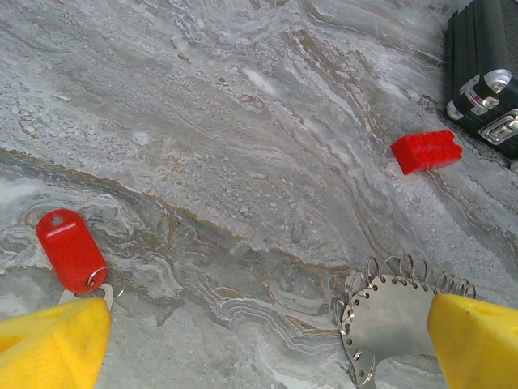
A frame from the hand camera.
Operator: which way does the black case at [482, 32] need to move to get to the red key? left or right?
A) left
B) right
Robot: A
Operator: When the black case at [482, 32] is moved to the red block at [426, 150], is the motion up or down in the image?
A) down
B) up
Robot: A
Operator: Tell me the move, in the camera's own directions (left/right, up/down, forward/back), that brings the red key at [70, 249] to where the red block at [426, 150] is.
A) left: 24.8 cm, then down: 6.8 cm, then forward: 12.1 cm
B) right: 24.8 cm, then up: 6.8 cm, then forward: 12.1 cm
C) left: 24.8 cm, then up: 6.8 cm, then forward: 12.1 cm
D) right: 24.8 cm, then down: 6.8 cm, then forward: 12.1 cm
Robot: B
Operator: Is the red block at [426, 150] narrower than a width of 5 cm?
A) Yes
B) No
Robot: A
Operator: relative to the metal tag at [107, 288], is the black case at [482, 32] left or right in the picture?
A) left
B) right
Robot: B
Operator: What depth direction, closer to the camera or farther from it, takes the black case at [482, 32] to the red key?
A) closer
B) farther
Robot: A
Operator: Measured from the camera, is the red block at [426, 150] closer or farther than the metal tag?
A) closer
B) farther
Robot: B
